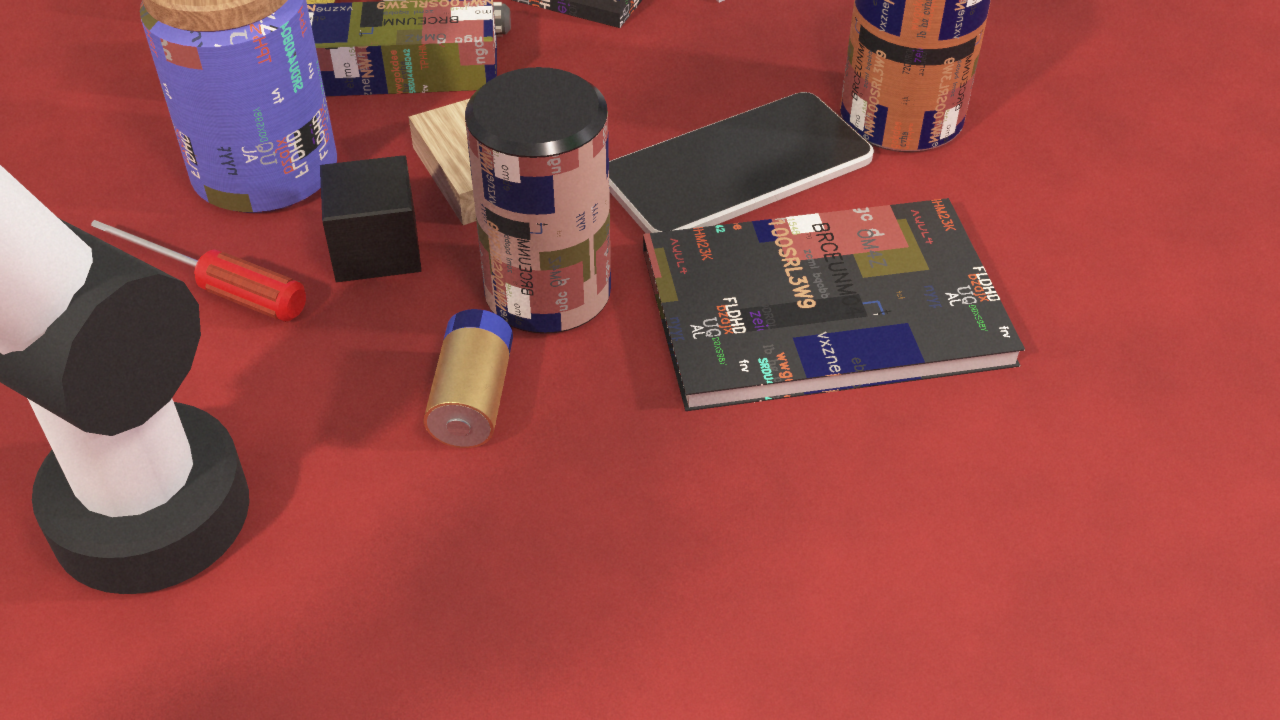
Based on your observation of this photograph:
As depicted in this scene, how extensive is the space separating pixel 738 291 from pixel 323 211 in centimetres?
21.5

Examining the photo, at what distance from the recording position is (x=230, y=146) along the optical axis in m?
0.73

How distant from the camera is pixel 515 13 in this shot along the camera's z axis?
90.5cm

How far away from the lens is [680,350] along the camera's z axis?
681 mm

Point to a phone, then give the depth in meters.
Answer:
(736, 164), 0.786 meters

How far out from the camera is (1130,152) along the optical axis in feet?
2.65

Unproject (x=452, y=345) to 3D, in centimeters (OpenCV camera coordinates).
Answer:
(-8.9, -0.7, 65.8)

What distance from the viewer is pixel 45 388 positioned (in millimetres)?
501

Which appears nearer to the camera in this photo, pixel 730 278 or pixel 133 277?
pixel 133 277

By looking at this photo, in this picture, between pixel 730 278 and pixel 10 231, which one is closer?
pixel 10 231

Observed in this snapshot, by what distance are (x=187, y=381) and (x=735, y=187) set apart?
0.31 metres

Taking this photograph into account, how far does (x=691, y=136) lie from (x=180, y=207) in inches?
11.49

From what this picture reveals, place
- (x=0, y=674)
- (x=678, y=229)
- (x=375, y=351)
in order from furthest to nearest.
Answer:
(x=678, y=229), (x=375, y=351), (x=0, y=674)

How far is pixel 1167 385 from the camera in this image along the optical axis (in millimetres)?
683

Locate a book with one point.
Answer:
(825,303)

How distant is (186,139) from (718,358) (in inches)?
12.19

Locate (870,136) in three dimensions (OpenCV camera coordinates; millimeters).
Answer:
(134, -130, 803)

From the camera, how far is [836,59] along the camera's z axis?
870mm

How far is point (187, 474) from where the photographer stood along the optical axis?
59.8cm
